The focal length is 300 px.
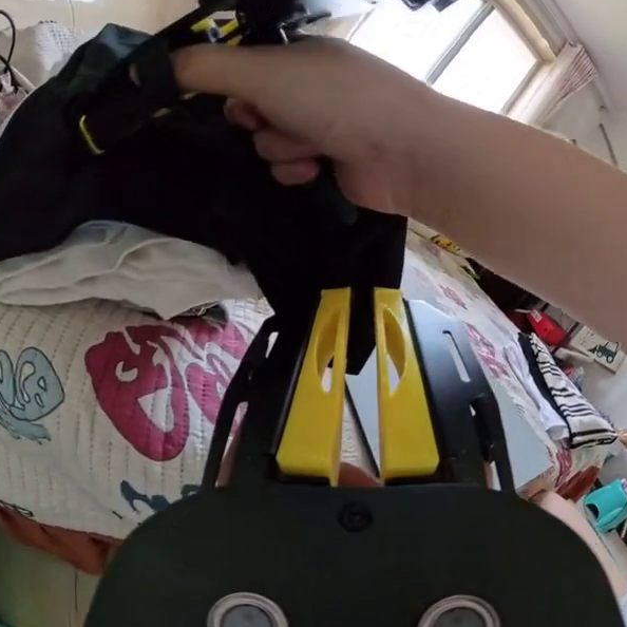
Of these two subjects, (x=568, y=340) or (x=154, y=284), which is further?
(x=568, y=340)

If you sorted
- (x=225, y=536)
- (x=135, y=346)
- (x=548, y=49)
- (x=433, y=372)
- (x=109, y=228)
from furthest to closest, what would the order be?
(x=548, y=49), (x=135, y=346), (x=109, y=228), (x=433, y=372), (x=225, y=536)

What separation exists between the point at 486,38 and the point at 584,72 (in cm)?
98.8

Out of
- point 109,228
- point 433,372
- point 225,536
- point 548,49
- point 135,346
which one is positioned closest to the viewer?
point 225,536

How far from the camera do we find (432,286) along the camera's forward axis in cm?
94.2

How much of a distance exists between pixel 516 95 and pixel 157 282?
308.8 cm

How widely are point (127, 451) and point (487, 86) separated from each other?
300.0 cm

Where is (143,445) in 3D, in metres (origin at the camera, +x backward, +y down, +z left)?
(-0.187, 0.096, 0.124)

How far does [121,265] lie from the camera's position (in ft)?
0.570

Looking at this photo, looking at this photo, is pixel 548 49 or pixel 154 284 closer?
pixel 154 284

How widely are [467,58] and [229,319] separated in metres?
2.742

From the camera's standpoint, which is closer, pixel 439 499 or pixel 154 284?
pixel 439 499

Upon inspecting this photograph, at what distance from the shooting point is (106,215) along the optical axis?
15.9cm

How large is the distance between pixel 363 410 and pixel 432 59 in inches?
101.74

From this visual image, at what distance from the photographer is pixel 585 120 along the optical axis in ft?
5.342

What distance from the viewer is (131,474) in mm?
180

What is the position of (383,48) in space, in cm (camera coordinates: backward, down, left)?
(-156.9, -192.2, -43.7)

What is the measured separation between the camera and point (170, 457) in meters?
0.195

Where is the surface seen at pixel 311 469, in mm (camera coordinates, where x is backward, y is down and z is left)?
(-64, 36, 1)

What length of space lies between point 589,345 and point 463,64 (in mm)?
2462

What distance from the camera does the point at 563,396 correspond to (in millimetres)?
622

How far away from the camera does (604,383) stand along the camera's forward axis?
1488mm

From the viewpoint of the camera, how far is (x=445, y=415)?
0.226 ft
